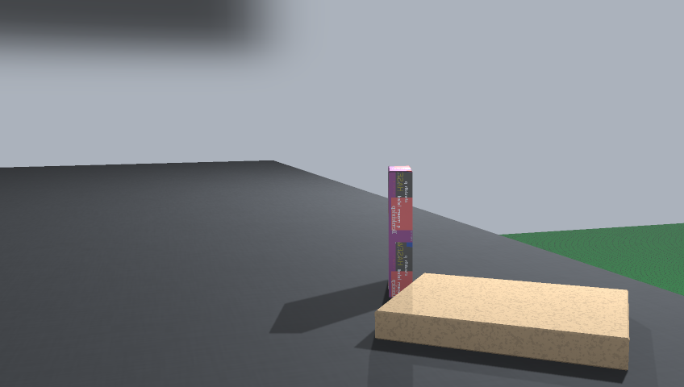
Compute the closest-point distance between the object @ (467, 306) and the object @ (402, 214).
0.5 cm
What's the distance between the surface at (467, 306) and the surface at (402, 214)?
9.5 cm
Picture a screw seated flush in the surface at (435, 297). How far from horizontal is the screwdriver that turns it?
90°
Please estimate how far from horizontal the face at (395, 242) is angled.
90°
